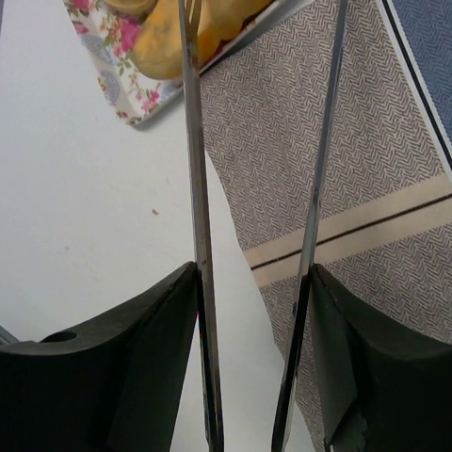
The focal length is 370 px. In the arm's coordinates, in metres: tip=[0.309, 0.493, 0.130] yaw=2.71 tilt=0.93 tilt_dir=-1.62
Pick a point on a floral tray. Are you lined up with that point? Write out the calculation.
Floral tray: pixel (136, 96)
Spot straight below the gripper: (331, 250)
Error right in the image ≈ -0.166 m
Error up in the image ≈ 0.121 m
Image right, in the arm's axes = (cos(yaw), sin(yaw)) = (cos(2.71), sin(2.71)) = (-0.908, 0.418)
Image up, in the arm's axes = (-sin(yaw), cos(yaw)) = (-0.418, -0.908)
Move = error right · image right + error up · image up = -0.166 · (-0.908, 0.418) + 0.121 · (-0.418, -0.908) = (0.100, -0.179) m
Target = tip + move = (0.309, 0.493) + (0.100, -0.179) = (0.409, 0.314) m
Distance to move = √(0.100² + (-0.179)²) = 0.205 m
Lined up (within 0.02 m)? 0.205 ≥ 0.02, so no
